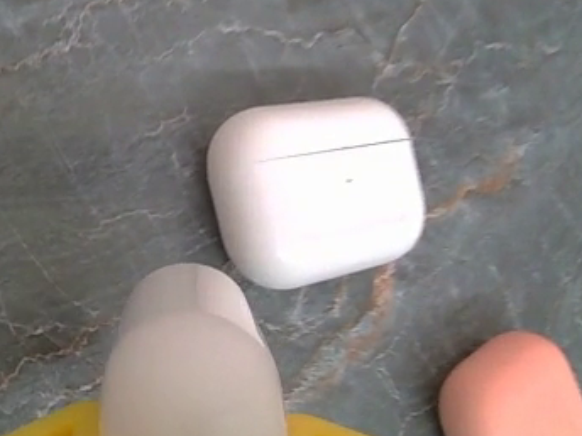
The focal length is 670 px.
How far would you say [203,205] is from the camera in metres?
0.164

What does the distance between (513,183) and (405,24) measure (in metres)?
0.065

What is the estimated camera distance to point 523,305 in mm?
227

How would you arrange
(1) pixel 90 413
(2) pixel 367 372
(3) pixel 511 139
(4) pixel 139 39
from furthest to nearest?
(3) pixel 511 139, (2) pixel 367 372, (4) pixel 139 39, (1) pixel 90 413

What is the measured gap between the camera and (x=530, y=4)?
0.261m

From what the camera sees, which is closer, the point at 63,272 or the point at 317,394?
the point at 63,272

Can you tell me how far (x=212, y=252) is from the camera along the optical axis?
0.164 meters

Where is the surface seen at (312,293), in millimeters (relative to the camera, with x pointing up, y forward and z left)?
(-20, 179, -5)

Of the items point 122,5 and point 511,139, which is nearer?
point 122,5

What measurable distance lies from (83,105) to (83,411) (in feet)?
0.285

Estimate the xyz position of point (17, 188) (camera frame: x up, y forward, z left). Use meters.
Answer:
(0.006, 0.138, 0.059)

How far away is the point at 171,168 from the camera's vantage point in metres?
0.161

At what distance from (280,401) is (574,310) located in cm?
19.1

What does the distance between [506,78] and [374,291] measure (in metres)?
0.101

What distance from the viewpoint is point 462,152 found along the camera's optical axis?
0.224m

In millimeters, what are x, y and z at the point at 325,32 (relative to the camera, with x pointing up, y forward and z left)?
(55, 198, -10)

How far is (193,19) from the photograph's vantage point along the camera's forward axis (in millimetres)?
172

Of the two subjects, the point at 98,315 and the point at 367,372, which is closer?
the point at 98,315

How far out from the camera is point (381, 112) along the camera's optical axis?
0.178 m

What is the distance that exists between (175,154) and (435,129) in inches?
3.67

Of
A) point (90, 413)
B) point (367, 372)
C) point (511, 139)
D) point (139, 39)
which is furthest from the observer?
point (511, 139)

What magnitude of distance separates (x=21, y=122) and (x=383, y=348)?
0.372ft

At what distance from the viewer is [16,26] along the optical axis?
0.471 ft
